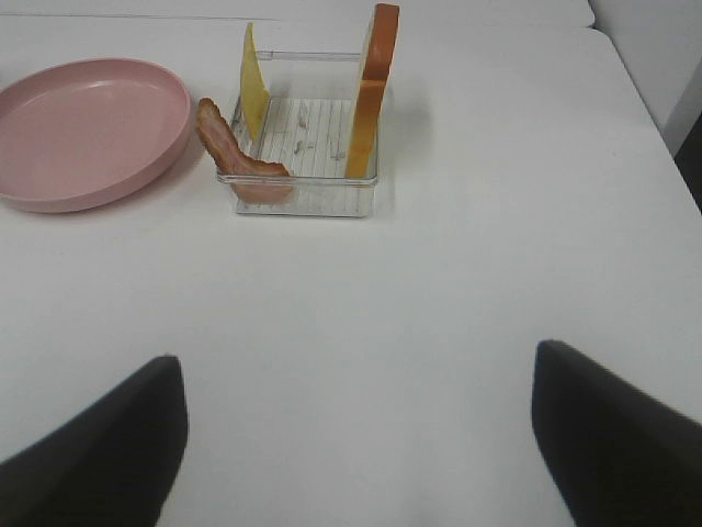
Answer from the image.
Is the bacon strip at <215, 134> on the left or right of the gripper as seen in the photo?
Left, I think.

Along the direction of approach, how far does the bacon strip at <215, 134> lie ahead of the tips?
Something like 338 mm.

